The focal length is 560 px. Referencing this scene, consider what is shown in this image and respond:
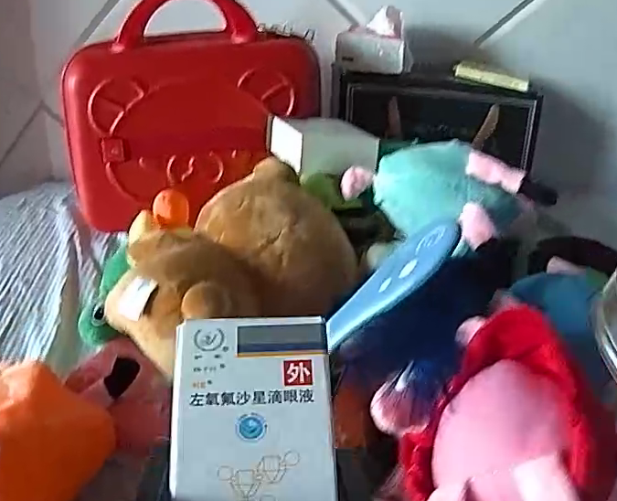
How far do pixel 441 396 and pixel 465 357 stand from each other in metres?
0.02

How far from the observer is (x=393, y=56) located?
683mm

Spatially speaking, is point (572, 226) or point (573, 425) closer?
point (573, 425)

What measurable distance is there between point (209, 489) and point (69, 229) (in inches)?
26.05

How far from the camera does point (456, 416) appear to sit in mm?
247

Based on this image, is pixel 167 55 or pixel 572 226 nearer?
pixel 167 55

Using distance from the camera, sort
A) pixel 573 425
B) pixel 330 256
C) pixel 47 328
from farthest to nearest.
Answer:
pixel 47 328 → pixel 330 256 → pixel 573 425

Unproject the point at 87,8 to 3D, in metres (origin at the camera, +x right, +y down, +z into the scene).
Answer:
(-0.317, -0.371, 0.741)

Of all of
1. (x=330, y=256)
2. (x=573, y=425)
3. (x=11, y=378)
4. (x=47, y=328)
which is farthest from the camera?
(x=47, y=328)

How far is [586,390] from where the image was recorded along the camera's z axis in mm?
225

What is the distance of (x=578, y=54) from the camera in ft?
2.63

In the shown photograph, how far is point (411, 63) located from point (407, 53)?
0.199 feet

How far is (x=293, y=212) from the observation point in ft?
1.29

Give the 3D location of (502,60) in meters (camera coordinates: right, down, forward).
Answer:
(0.304, -0.300, 0.811)

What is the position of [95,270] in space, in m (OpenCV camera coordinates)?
(-0.240, 0.019, 0.606)

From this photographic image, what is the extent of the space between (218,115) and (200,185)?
3.31 inches

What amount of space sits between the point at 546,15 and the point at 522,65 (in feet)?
0.31

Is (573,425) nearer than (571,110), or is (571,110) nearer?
(573,425)

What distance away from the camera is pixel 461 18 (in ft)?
2.56

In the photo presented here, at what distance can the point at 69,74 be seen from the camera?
568 mm

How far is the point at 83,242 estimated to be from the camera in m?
0.66

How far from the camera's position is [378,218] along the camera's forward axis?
427 millimetres

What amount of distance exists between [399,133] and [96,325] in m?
0.47
